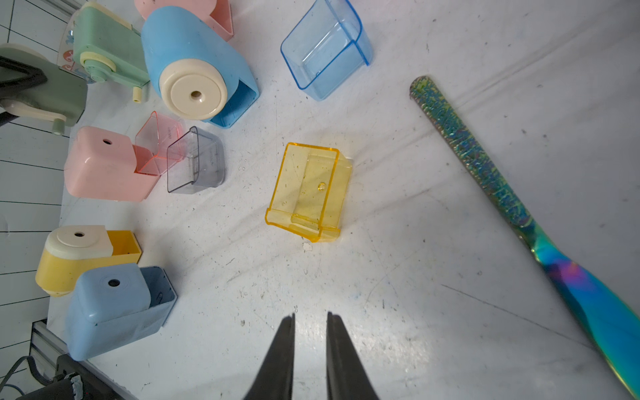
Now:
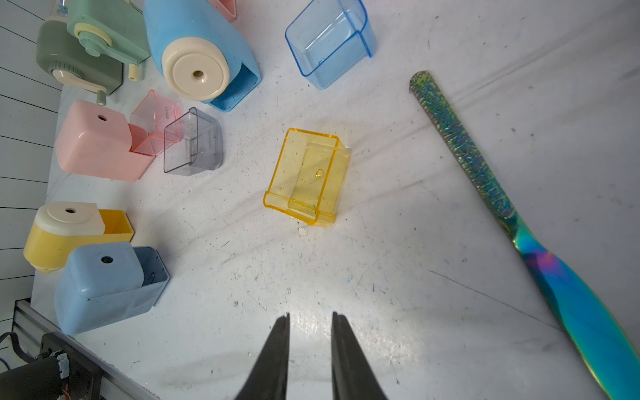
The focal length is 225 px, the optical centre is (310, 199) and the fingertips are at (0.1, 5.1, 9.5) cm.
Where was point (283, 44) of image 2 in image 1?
[280, 58]
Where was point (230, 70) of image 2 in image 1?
[227, 88]
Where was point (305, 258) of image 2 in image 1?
[311, 275]
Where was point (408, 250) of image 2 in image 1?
[418, 263]
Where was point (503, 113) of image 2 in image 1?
[511, 114]
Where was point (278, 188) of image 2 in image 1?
[280, 203]
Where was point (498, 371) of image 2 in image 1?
[525, 393]
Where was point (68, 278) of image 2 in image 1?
[76, 303]
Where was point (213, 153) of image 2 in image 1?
[215, 170]
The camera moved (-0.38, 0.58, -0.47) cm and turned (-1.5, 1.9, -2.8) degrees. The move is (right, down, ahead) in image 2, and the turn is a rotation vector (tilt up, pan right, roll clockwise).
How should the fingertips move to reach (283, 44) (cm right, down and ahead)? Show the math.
Same point in image 1: (280, 58)
Lens distortion: small
With the camera's turn undone = (280, 58) rotated by (1.5, -1.9, 2.8) degrees = (279, 47)
Shift in x = 279 - 283 = -4 px, too small to triangulate
Depth by eye ≈ 22.2 cm
Right of the camera ≈ -2.7 cm
Down from the camera ≈ -14.4 cm
Offset = (right, down, depth) - fingertips = (-2.7, -14.4, 22.2) - (0.1, 5.1, 9.5) = (-2.8, -19.5, 12.7) cm
Between the fingers? no
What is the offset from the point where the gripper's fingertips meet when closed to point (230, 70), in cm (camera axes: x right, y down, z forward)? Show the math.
Same point in image 1: (227, 88)
Lens distortion: small
With the camera's turn undone = (227, 88) rotated by (1.5, -1.9, 2.8) degrees = (223, 75)
Shift in x = 223 - 230 = -7 px, too small to triangulate
Depth by eye ≈ 19.2 cm
Right of the camera ≈ -6.9 cm
Down from the camera ≈ -10.3 cm
Offset = (right, down, depth) - fingertips = (-6.9, -10.3, 19.2) - (0.1, 5.1, 9.5) = (-7.0, -15.4, 9.7) cm
Between the fingers? no
